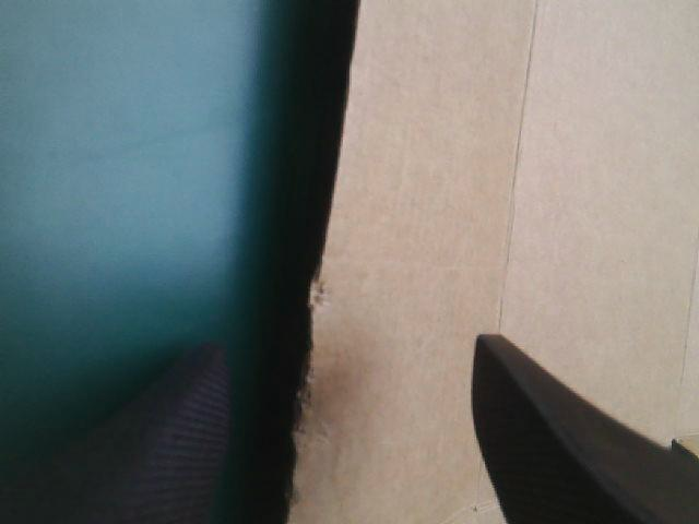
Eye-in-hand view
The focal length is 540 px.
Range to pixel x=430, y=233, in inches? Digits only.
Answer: 6.4
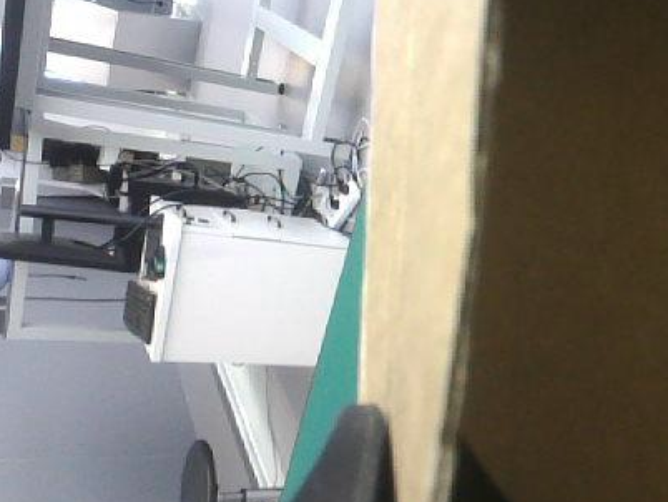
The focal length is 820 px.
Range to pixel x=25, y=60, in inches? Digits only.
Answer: 88.4
